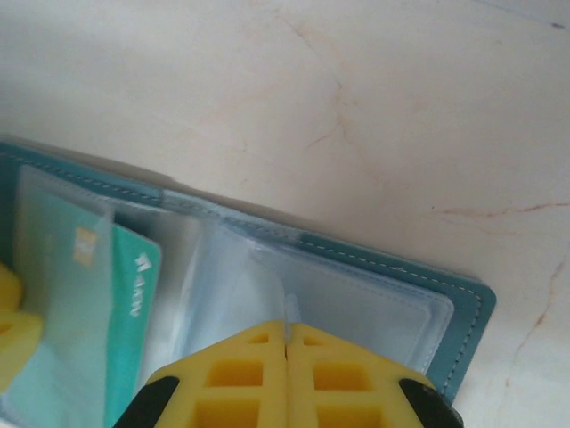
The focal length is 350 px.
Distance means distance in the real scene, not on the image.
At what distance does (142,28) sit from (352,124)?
6.3 centimetres

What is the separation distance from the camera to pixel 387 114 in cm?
9.3

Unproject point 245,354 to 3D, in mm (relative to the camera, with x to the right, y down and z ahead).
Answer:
(-8, 29, 72)

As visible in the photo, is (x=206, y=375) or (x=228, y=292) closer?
(x=206, y=375)

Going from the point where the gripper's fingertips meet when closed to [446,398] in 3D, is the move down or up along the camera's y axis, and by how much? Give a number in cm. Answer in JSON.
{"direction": "down", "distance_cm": 2.4}

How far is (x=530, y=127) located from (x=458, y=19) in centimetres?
3.3

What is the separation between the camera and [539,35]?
8.4 centimetres

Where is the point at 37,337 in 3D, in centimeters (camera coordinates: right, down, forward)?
(-7.9, 3.9, 11.1)

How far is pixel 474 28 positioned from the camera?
8.6 centimetres

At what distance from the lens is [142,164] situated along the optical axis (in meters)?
0.105

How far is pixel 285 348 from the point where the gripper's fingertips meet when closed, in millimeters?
19

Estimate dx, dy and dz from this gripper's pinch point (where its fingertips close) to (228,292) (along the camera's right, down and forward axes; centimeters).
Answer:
(-1.8, -0.9, 1.5)

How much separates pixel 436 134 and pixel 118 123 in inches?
3.54

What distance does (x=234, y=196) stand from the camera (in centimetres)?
10.4

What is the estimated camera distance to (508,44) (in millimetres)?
86

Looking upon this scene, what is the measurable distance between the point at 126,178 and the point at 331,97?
65 mm

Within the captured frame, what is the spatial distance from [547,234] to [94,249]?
0.416ft

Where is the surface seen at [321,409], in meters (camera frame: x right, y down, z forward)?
(0.006, 0.032, 0.057)

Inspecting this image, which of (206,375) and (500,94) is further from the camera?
(500,94)

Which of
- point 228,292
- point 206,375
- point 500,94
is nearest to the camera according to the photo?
point 206,375

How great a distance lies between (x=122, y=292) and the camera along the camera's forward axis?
9.8 centimetres

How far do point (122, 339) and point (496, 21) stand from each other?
0.131 m

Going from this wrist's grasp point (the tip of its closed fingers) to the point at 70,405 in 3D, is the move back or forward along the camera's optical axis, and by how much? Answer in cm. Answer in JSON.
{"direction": "forward", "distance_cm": 2.2}

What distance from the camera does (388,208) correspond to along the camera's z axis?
99mm

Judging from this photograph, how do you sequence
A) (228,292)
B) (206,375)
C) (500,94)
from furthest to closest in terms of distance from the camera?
(228,292)
(500,94)
(206,375)

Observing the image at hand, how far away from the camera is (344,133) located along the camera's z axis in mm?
96
